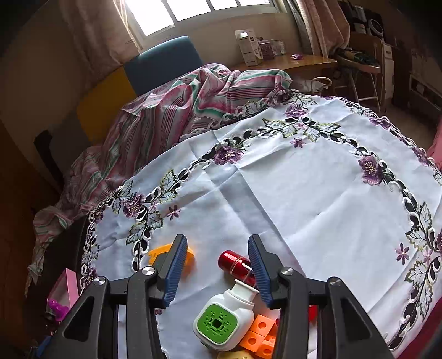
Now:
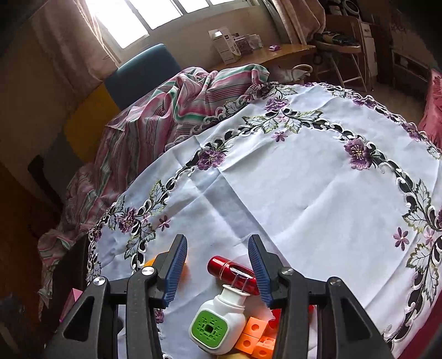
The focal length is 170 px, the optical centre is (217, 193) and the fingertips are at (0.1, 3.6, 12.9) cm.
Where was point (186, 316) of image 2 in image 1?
[189, 310]
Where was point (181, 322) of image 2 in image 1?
[183, 316]
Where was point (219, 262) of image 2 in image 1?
[231, 257]
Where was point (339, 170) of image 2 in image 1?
[352, 183]
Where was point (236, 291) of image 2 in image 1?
[249, 287]
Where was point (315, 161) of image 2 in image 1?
[331, 171]
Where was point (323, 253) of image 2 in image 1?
[333, 259]
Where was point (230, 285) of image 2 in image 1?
[241, 281]
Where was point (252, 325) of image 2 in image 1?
[259, 323]
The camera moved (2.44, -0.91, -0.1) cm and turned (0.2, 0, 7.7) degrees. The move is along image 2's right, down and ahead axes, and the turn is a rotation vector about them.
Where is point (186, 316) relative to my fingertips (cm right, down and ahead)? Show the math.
Match in image 1: (189, 310)
Lens distortion: too large to triangulate
Depth by eye ≈ 18.2 cm
Right of the camera ≈ -4.2 cm
Down from the camera ≈ 16.6 cm
Offset = (right, down, depth) - fingertips = (-4.2, 16.6, 18.2) - (0.1, 3.6, 12.9) = (-4.3, 13.0, 5.3) cm
Between the fingers? no
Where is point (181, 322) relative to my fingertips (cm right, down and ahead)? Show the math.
Match in image 1: (183, 316)
Lens distortion: too large to triangulate
Depth by eye ≈ 17.7 cm
Right of the camera ≈ -4.9 cm
Down from the camera ≈ 17.6 cm
Offset = (right, down, depth) - fingertips = (-4.9, 17.6, 17.7) - (0.1, 3.6, 12.9) = (-5.0, 14.0, 4.8) cm
Between the fingers? no
